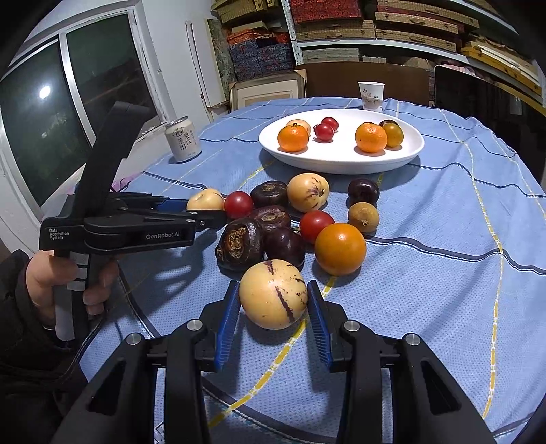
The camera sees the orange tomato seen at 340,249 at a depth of 13.5 cm.
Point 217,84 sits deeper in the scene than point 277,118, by 85.9 cm.
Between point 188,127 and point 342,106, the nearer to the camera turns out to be point 188,127.
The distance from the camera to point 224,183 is 28.9 cm.
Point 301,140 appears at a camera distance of 27.8 cm.
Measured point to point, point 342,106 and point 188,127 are 44.0 cm apart.
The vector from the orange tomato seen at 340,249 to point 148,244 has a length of 12.7 cm.
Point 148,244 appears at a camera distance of 11.9 cm.
